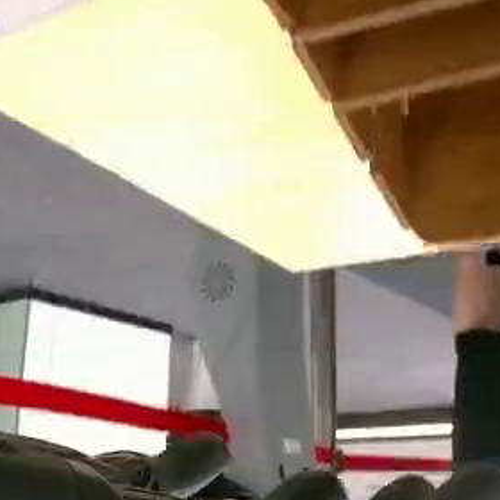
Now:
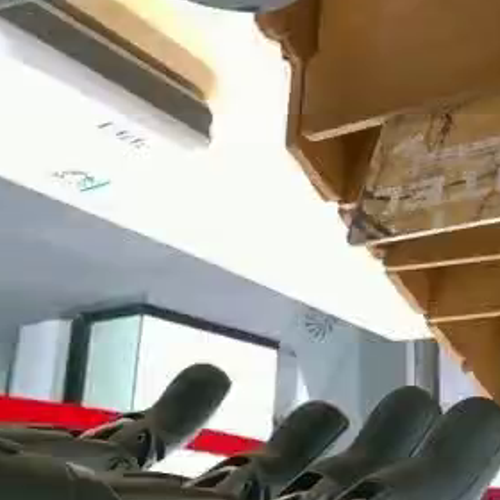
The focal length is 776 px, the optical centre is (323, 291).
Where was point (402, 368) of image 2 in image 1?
[298, 325]
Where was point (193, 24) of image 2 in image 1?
out of view
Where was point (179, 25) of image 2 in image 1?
out of view
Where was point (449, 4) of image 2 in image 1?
out of view
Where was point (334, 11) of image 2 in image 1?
out of view
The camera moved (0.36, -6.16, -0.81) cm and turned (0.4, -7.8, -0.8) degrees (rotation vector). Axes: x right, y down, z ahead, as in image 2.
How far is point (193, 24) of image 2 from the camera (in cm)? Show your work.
In image 1: out of view, so can't triangulate
Estimated depth ≈ 28.4 cm
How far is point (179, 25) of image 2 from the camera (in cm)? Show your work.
In image 1: out of view, so can't triangulate
Estimated depth ≈ 28.6 cm
